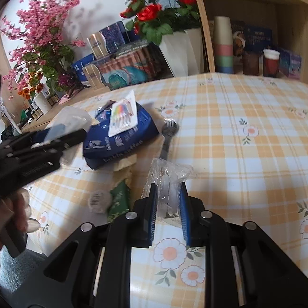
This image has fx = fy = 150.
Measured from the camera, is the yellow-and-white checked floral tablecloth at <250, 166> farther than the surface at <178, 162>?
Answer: no
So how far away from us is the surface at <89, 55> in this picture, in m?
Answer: ~0.705m
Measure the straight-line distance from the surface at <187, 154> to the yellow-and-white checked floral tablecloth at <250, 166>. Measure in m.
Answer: ~0.099m
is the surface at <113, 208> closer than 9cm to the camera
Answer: no
